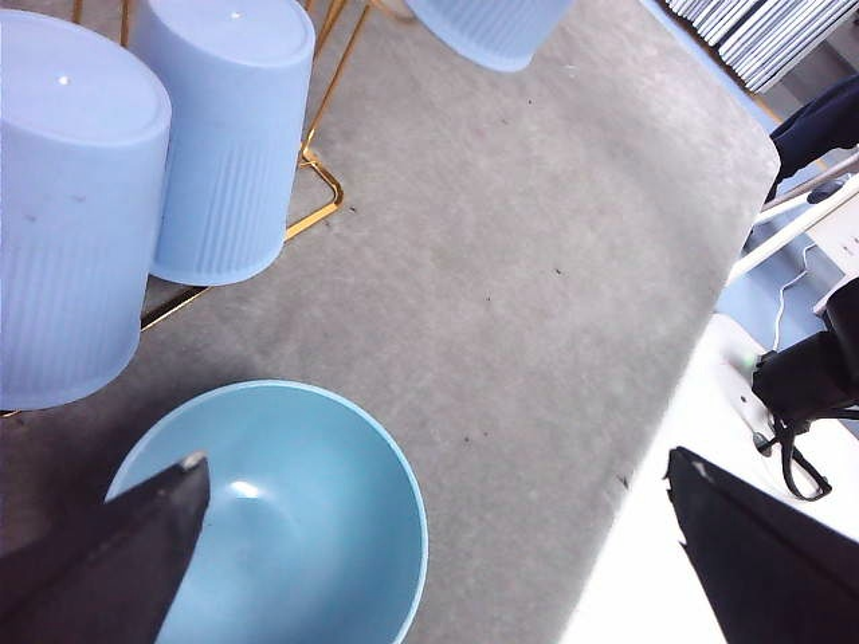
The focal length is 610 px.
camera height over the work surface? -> 11.4 in
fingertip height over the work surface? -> 7.2 in
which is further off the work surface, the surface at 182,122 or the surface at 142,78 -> The surface at 142,78
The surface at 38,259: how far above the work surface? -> 4.5 in
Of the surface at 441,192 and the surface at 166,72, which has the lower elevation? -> The surface at 441,192
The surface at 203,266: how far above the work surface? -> 2.2 in
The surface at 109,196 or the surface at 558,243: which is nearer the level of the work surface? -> The surface at 558,243
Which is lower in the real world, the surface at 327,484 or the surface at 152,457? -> The surface at 327,484
